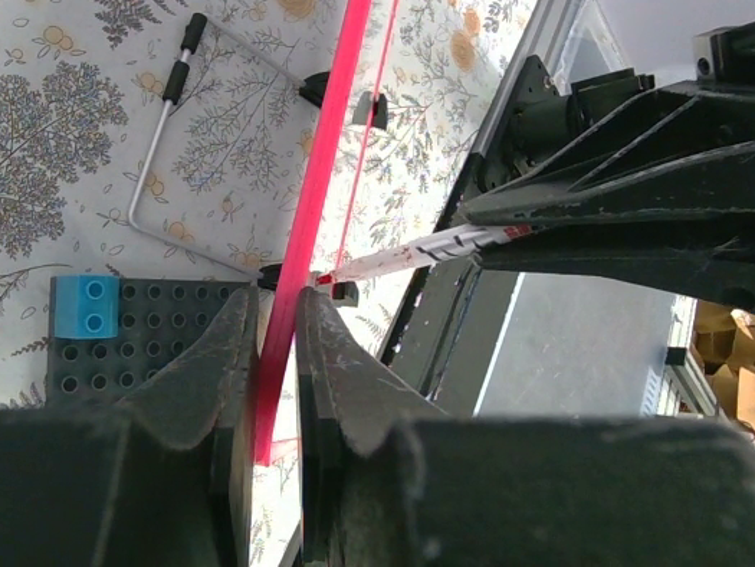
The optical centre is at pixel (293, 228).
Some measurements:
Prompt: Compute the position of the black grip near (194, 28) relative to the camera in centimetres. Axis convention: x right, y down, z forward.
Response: (-6.4, -12.9, 40.0)

